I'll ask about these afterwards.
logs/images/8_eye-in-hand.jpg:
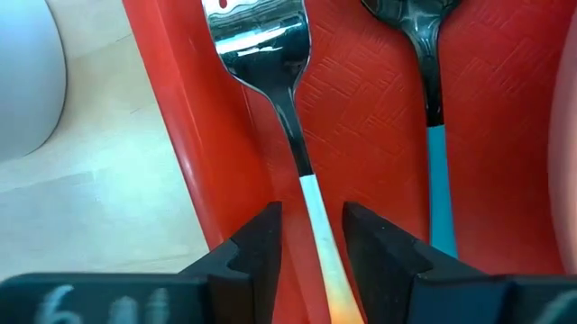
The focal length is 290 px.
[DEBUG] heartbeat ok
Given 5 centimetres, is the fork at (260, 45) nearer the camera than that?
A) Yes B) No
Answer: B
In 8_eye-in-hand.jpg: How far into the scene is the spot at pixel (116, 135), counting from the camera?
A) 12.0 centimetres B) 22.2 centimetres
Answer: A
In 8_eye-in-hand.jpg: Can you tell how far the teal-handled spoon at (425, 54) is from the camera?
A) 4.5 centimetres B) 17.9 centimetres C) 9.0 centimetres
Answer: C
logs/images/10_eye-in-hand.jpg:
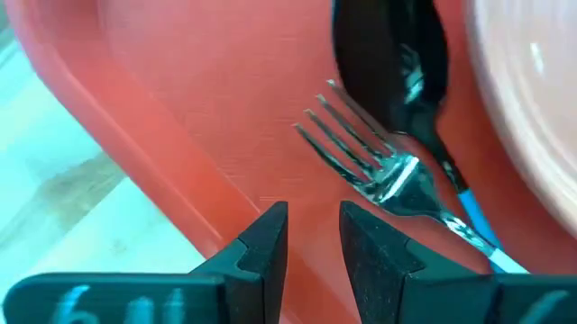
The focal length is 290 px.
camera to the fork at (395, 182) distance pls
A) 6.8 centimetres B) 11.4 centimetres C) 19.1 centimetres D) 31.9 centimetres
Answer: B
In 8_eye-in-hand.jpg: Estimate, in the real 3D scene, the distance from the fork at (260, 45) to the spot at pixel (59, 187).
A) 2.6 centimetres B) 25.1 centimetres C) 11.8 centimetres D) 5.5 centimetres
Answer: C
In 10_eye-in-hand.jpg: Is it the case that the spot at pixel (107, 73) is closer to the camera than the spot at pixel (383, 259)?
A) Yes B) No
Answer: B
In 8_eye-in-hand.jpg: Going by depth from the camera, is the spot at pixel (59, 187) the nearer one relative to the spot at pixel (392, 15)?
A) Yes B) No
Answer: B
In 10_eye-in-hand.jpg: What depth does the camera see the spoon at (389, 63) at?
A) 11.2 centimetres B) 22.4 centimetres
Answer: A
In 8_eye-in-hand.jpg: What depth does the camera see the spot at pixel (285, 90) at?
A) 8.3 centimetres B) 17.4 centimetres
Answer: A
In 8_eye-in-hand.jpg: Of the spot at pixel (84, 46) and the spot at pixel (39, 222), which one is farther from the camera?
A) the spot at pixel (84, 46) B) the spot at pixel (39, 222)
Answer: B
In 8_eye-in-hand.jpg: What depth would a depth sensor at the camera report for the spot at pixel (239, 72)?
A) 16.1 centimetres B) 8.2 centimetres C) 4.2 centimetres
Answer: B
